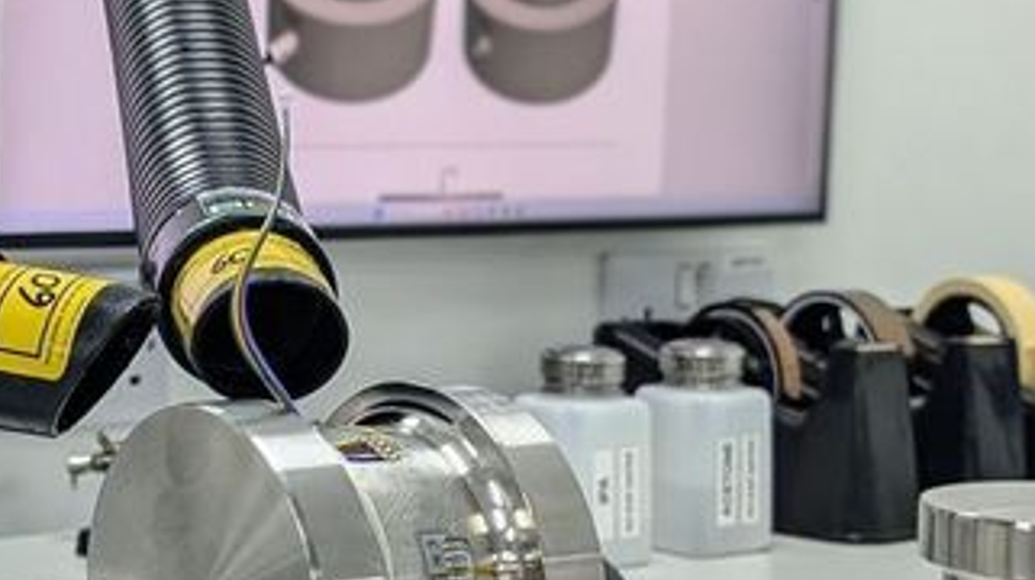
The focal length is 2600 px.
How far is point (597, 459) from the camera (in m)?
1.634
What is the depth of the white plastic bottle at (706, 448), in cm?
168.7
